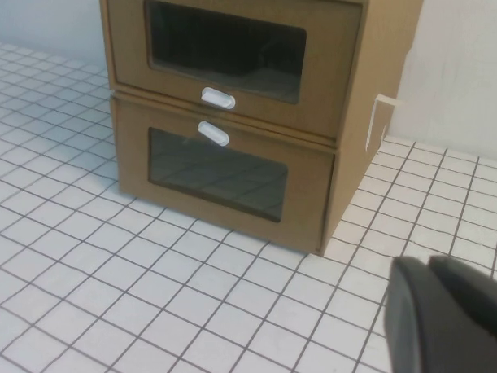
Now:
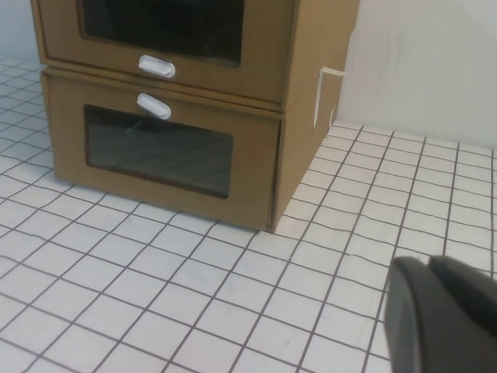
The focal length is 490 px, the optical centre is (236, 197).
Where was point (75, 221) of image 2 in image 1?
[137, 235]
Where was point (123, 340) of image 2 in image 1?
[182, 357]
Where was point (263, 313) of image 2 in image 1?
[312, 339]
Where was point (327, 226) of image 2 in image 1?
[375, 251]
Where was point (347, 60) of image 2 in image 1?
[402, 78]
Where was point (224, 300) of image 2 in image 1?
[275, 323]
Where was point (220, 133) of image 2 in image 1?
[275, 162]
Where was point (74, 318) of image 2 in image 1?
[139, 333]
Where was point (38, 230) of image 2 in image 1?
[105, 243]
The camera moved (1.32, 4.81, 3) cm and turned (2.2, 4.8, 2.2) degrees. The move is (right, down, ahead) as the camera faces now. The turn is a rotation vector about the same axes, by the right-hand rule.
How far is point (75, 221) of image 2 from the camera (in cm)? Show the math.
Match in image 1: (137, 235)
Lens distortion: small
Corrected for the turn = (137, 235) rotated by (-2.2, -4.8, -2.2) degrees = (95, 260)
Disparity in y = 260 − 221 = 39 px
Pixels from centre = 260 − 197 = 63 px
Depth = (focal length × move down − pixels from centre × move ahead) ÷ disparity = (490 × 4.81 − 63 × 3) ÷ 39 = (2356.9 − 189) ÷ 39 = 2167.9 ÷ 39 = 55.6 cm
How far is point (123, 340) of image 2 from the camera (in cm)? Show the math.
Match in image 1: (182, 357)
Lens distortion: small
Corrected for the turn = (182, 357) rotated by (-2.2, -4.8, -2.2) degrees = (146, 383)
Disparity in y = 383 − 340 = 43 px
Pixels from centre = 383 − 197 = 186 px
Depth = (focal length × move down − pixels from centre × move ahead) ÷ disparity = (490 × 4.81 − 186 × 3) ÷ 43 = (2356.9 − 558) ÷ 43 = 1798.9 ÷ 43 = 41.8 cm
